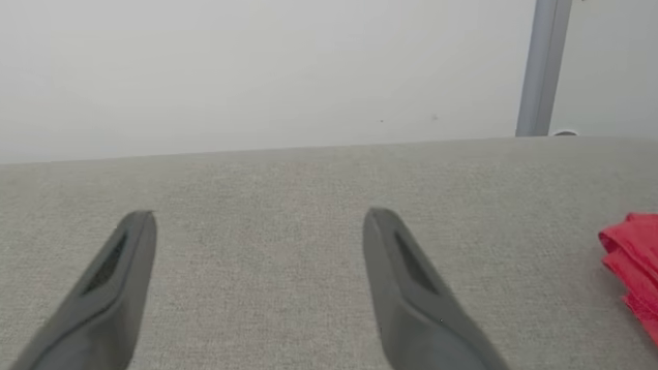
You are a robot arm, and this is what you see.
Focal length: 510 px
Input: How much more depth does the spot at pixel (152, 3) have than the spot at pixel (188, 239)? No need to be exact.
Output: 19 cm
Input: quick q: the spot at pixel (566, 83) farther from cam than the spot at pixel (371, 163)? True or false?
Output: True
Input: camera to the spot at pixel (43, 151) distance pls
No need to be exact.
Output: 61 cm
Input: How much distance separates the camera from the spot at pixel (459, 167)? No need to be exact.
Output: 43 cm
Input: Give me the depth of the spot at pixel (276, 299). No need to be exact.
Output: 30 cm
